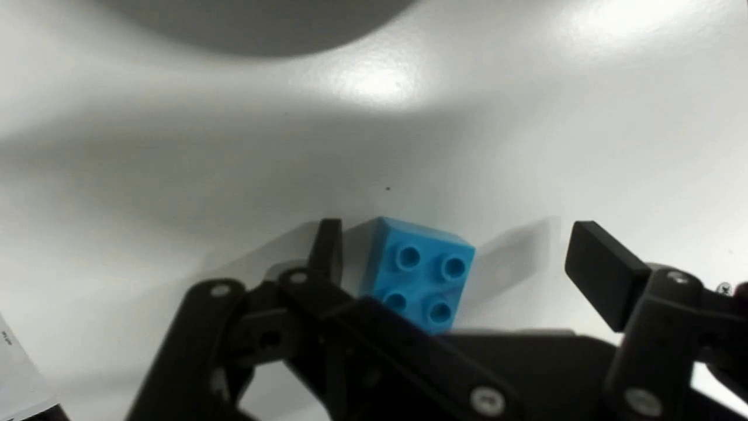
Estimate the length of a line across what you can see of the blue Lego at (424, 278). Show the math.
Physical span ≈ 3.4 cm
Opposite edges: (369, 261), (462, 290)
Span in the image = √((462 - 369)² + (290 - 261)²) = 97 px
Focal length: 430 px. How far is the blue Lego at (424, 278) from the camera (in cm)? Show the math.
Depth = focal length × physical span / span in the image = 430 × 3.4 / 97 = 15.1 cm
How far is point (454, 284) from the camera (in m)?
0.151
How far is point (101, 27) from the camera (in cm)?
13.8
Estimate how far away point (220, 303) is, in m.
0.102
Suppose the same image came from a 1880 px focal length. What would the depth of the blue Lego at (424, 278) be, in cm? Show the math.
Depth = focal length × physical span / span in the image = 1880 × 3.4 / 97 = 65.9 cm
